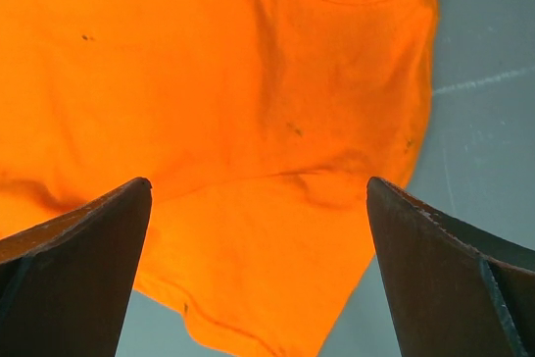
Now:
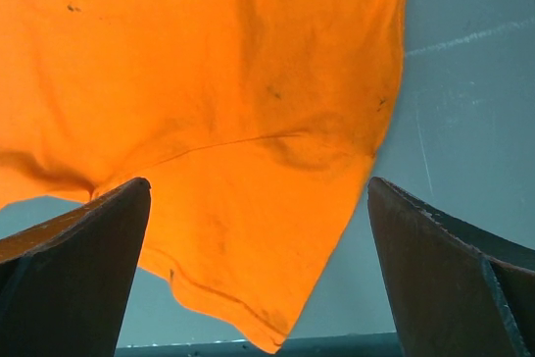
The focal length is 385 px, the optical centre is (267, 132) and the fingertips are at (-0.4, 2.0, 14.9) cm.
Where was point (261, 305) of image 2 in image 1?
[278, 343]
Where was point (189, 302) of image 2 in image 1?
[203, 338]
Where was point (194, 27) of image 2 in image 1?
[212, 60]
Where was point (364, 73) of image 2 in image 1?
[390, 111]
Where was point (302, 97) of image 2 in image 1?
[324, 134]
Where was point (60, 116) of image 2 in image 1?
[73, 145]
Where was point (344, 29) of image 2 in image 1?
[370, 66]
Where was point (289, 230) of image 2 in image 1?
[308, 268]
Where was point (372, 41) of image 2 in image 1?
[399, 79]
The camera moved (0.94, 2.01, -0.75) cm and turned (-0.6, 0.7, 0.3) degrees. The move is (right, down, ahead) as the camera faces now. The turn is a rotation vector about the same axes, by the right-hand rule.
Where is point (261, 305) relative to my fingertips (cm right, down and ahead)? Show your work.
Same point in image 1: (278, 343)
Lens distortion: small
Corrected for the turn = (278, 343) rotated by (0.6, -0.7, -0.3) degrees = (274, 338)
Disparity in y = 338 − 305 = 33 px
Pixels from centre = 338 − 132 = 206 px
Depth = (focal length × move down − pixels from centre × move ahead) / disparity = (385 × 2.01 − 206 × (-0.75)) / 33 = (773.85 − (-154.5)) / 33 = 928.35 / 33 = 28.1 cm
Right of the camera = (x − centre x) × depth / focal length = (261 − 267) × 28.1 / 385 = -0.4 cm
Down from the camera = (y − centre y) × depth / focal length = (305 − 132) × 28.1 / 385 = 12.6 cm
Offset = (right, down, depth) − fingertips = (-0.4, 12.6, 28.1) − (-0.4, 2.0, 14.9) = (0.0, 10.6, 13.2) cm
Between the fingers? no
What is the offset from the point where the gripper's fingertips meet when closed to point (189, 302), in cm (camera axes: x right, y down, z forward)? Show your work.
Same point in image 1: (203, 338)
Lens distortion: small
Corrected for the turn = (203, 338) rotated by (0.6, -0.7, -0.3) degrees = (200, 334)
Disparity in y = 334 − 302 = 32 px
Pixels from centre = 334 − 132 = 202 px
Depth = (focal length × move down − pixels from centre × move ahead) / disparity = (385 × 2.01 − 202 × (-0.75)) / 32 = (773.85 − (-151.5)) / 32 = 925.35 / 32 = 28.9 cm
Right of the camera = (x − centre x) × depth / focal length = (189 − 267) × 28.9 / 385 = -5.9 cm
Down from the camera = (y − centre y) × depth / focal length = (302 − 132) × 28.9 / 385 = 12.8 cm
Offset = (right, down, depth) − fingertips = (-5.9, 12.8, 28.9) − (-0.4, 2.0, 14.9) = (-5.5, 10.8, 14.0) cm
Between the fingers? no
